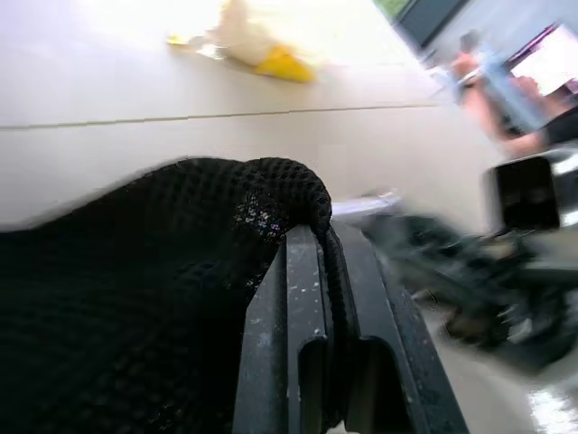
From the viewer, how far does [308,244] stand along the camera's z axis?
74mm

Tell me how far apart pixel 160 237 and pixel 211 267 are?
0.76 inches

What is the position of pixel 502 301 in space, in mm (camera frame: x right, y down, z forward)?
(89, 35, 148)

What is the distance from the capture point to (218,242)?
0.096 metres

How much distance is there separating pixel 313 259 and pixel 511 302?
4.80 inches

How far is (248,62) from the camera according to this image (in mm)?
285

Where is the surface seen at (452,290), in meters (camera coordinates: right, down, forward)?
(0.069, 0.031, 0.151)

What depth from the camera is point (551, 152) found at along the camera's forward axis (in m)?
0.158

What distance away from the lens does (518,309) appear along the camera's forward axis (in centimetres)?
14.8

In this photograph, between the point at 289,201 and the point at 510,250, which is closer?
the point at 289,201

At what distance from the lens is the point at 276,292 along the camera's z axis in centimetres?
6.4

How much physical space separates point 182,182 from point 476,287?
126 mm

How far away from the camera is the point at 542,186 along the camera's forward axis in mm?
157

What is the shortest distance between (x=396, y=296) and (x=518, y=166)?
5.45 inches

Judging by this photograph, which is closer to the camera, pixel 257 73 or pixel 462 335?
pixel 462 335

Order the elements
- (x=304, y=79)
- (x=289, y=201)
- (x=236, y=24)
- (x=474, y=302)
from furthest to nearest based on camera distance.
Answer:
(x=304, y=79)
(x=236, y=24)
(x=474, y=302)
(x=289, y=201)

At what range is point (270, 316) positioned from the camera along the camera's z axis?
5.9 centimetres
